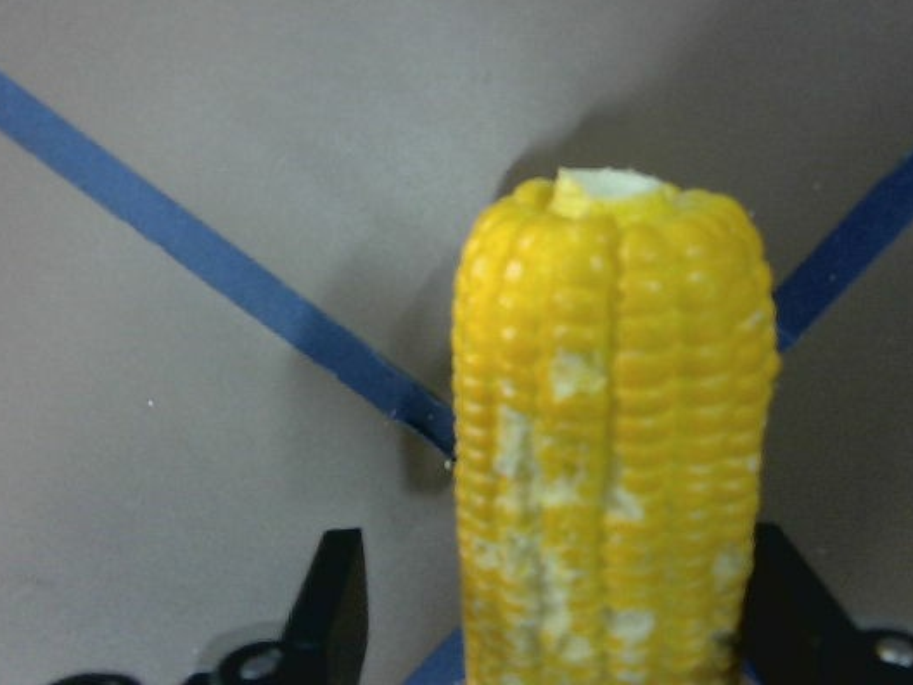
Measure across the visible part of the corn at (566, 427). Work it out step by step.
Actual size: about 4.6 cm
Endpoints: (457, 427), (763, 427)
Apparent size = 763 - 457 = 306 px
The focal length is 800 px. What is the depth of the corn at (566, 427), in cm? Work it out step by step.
Depth = focal length * actual size / apparent size = 800 * 4.6 / 306 = 12.0 cm
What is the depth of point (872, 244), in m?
0.151
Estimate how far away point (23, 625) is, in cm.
18.8
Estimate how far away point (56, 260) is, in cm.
16.2
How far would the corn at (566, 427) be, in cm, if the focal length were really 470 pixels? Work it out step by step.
Depth = focal length * actual size / apparent size = 470 * 4.6 / 306 = 7.1 cm
